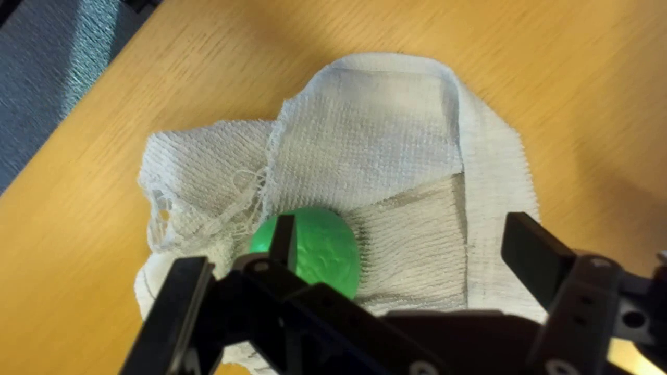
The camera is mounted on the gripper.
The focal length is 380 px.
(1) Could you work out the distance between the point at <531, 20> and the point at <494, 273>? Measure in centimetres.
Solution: roughly 19.1 centimetres
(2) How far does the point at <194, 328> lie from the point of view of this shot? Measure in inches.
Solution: roughly 3.7 inches
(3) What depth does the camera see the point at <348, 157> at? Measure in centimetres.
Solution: roughly 28.9 centimetres
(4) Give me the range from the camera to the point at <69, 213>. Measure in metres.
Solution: roughly 0.336 metres
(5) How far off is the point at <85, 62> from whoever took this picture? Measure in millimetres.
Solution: roughly 1054 millimetres
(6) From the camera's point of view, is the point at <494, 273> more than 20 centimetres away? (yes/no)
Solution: yes
